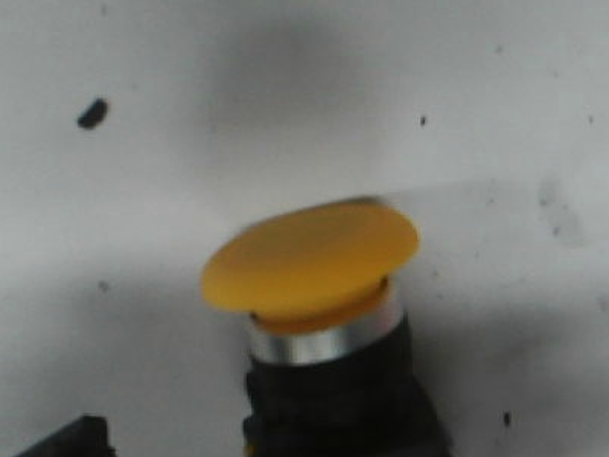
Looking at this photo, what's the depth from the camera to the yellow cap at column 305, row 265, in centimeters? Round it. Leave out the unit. 12
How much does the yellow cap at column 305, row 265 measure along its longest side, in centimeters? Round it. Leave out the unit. 4
